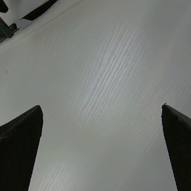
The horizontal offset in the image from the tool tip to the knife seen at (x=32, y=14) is 11.3 centimetres to the left.
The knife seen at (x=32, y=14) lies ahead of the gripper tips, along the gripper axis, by 23.6 centimetres.
